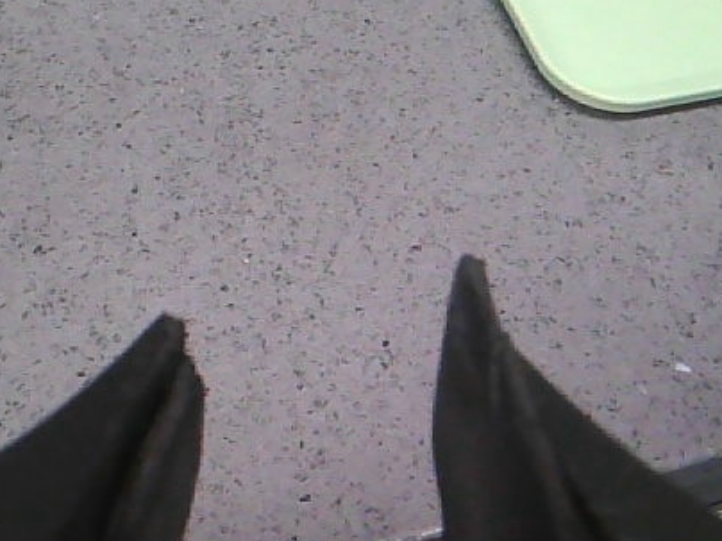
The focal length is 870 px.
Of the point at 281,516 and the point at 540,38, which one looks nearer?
the point at 281,516

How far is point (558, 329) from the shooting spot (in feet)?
1.032

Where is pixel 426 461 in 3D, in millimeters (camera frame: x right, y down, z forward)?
(20, 60, 285)

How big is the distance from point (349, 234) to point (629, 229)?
0.354ft

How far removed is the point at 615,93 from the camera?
364 mm

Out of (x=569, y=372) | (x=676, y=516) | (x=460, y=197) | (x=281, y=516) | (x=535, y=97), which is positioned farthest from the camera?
(x=535, y=97)

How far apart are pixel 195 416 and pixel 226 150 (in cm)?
23.6

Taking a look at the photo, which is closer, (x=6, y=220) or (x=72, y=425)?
(x=72, y=425)

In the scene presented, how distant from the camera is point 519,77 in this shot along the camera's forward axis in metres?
0.374

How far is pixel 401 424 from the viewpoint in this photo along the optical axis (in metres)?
0.291

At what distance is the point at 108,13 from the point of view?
370 millimetres

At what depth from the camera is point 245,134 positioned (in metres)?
0.344

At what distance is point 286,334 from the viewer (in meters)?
0.303

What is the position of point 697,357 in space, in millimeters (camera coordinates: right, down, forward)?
(117, 30, 314)

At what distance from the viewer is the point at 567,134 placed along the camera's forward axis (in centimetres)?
36.0

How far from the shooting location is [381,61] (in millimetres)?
371

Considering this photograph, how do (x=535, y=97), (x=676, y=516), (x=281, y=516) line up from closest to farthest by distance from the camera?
(x=676, y=516), (x=281, y=516), (x=535, y=97)

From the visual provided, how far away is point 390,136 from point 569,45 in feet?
0.321

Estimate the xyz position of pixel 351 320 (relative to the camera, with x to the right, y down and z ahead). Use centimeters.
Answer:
(-0.3, 1.7, 30.8)

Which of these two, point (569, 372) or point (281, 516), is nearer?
point (281, 516)

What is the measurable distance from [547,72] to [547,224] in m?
0.072

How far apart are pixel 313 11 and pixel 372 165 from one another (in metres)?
0.088

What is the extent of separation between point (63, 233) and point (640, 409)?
209 mm
